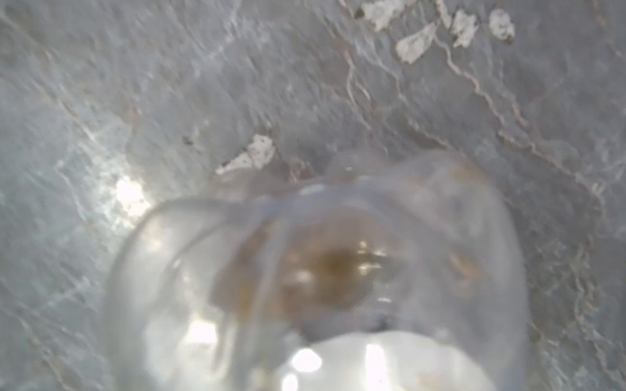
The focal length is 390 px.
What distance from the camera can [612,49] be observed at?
88mm

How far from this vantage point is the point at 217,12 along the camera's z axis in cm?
9.4

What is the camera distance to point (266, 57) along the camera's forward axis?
0.094 metres

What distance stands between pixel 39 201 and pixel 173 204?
30 mm

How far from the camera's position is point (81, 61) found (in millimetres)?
98

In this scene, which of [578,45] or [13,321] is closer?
[578,45]

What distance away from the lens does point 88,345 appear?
10.9 centimetres

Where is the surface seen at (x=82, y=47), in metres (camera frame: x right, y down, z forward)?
(-0.049, -0.030, 0.097)

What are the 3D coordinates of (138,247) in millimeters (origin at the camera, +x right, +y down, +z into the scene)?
(-41, 12, 102)

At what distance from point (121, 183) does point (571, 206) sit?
0.114 meters

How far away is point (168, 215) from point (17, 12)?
5.0 centimetres

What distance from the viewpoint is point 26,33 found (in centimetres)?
9.8

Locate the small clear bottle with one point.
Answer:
[313,350]

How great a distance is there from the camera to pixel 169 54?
0.096m

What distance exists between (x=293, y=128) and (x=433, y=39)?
0.039m

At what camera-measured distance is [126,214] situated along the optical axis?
4.05 inches
